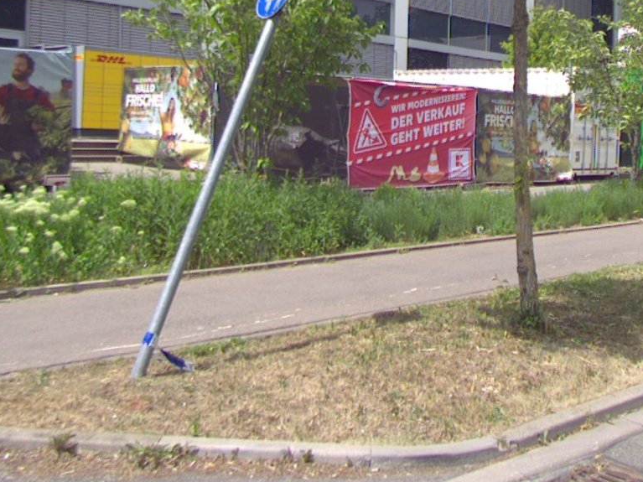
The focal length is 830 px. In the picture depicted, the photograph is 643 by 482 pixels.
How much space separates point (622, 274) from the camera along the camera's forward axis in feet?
26.1

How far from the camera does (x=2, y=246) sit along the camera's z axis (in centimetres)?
705

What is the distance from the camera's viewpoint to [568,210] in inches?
454

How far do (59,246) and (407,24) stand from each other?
75.0 feet

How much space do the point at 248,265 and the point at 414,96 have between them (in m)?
9.13

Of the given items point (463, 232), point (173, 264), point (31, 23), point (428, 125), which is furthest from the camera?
point (31, 23)

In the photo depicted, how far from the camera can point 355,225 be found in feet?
30.6

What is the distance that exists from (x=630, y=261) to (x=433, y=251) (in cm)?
208

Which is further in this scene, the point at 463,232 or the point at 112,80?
the point at 112,80

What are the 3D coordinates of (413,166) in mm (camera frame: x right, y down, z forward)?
(1850, -1433, 16434)

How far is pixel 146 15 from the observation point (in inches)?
376

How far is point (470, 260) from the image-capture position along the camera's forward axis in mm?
8703

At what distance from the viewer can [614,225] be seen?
11.4m

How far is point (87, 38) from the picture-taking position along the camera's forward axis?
20.9 meters

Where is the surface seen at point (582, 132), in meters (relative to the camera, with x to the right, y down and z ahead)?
(6.42, -2.54, 19.99)

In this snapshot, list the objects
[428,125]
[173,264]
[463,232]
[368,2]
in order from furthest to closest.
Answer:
[368,2], [428,125], [463,232], [173,264]

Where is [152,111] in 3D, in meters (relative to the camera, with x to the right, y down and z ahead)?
(-3.43, -2.57, 17.13)

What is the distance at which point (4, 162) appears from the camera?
1178 cm

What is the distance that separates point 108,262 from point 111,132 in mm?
13697

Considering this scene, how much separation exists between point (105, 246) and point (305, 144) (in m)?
7.49

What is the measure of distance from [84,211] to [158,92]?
31.2 ft

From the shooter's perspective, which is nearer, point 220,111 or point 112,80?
point 220,111

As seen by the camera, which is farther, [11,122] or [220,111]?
[11,122]
